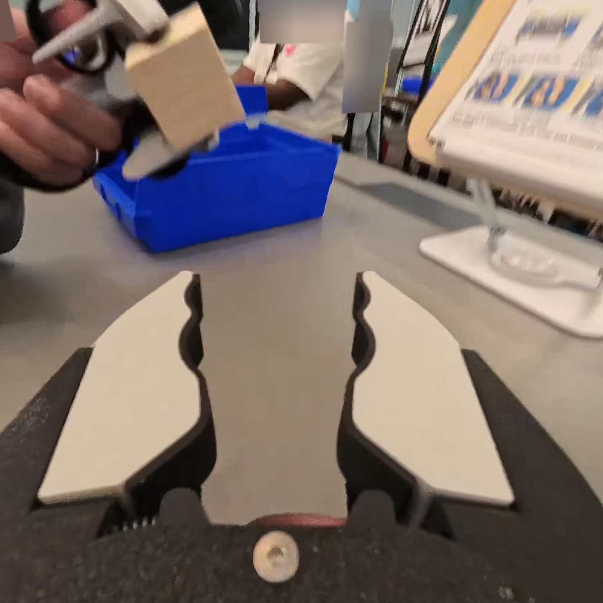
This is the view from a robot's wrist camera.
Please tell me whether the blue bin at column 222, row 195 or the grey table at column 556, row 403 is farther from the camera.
The blue bin.

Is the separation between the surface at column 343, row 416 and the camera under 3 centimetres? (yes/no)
No.

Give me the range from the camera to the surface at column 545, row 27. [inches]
14.8 inches.

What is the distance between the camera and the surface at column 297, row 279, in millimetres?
409 millimetres.

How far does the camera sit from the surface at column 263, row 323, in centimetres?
33.9 centimetres.

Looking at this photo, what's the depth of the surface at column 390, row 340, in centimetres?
9.5 centimetres.

